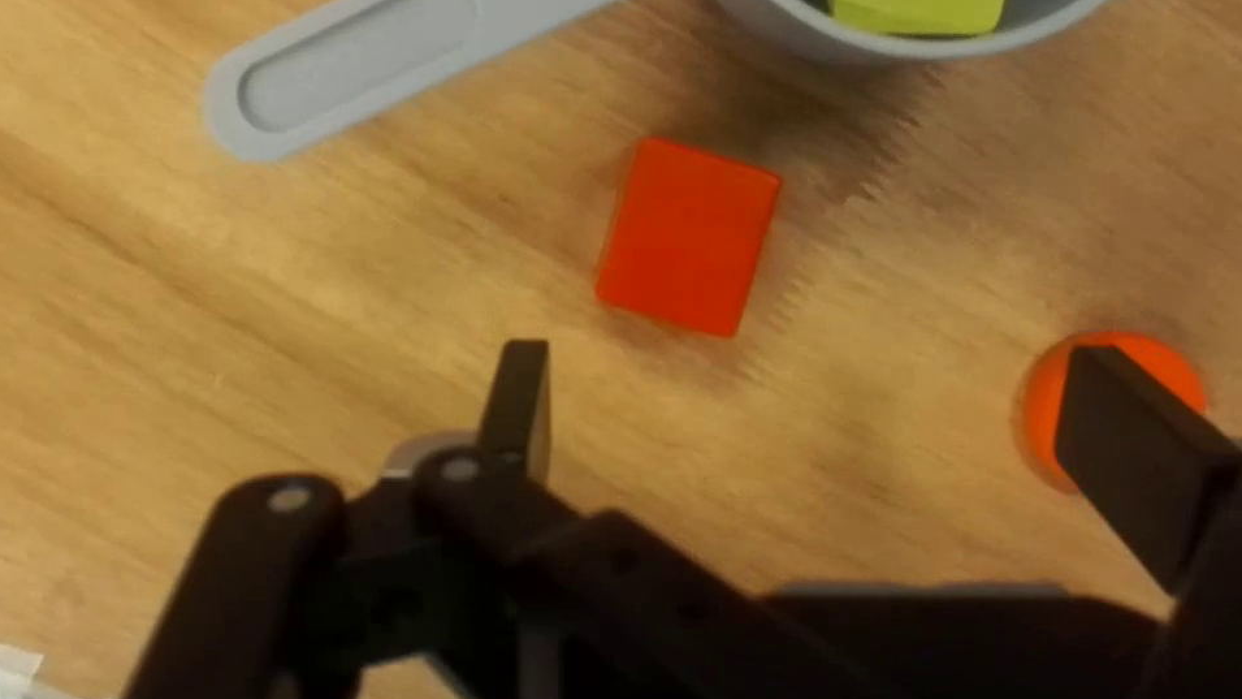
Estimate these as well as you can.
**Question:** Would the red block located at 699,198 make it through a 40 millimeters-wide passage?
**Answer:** Yes

